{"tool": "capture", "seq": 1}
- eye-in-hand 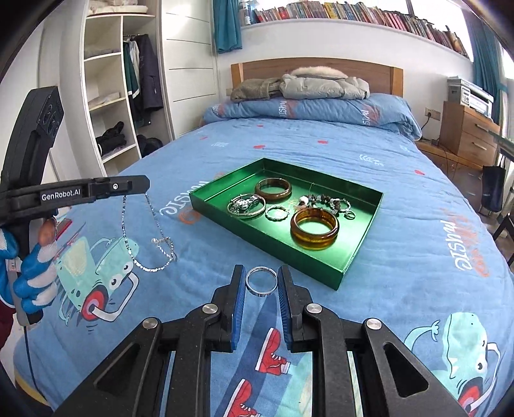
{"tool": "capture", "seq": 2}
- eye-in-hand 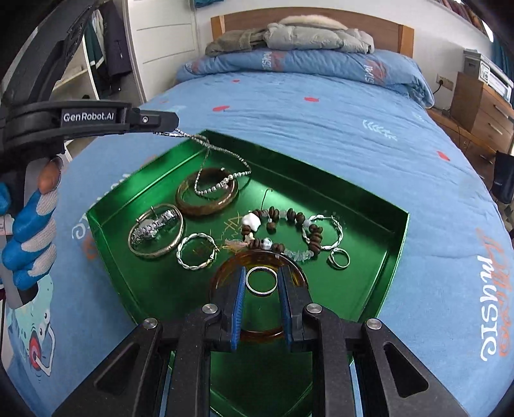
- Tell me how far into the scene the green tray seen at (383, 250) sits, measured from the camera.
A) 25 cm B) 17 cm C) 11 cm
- B)
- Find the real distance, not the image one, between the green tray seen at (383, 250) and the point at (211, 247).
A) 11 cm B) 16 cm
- B)
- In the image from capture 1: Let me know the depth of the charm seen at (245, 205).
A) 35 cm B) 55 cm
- A)
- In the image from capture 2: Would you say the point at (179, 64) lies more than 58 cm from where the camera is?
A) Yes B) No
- A)
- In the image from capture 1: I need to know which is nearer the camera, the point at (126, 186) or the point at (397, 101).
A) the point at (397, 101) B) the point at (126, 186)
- B)
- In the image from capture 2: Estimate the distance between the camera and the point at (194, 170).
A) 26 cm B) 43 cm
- A)
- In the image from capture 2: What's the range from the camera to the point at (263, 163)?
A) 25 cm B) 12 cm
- A)
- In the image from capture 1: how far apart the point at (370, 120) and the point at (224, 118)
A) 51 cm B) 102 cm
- B)
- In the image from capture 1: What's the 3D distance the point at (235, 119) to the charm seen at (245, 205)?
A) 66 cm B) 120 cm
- B)
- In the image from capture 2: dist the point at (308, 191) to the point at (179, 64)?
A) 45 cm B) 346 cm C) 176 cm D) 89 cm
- C)
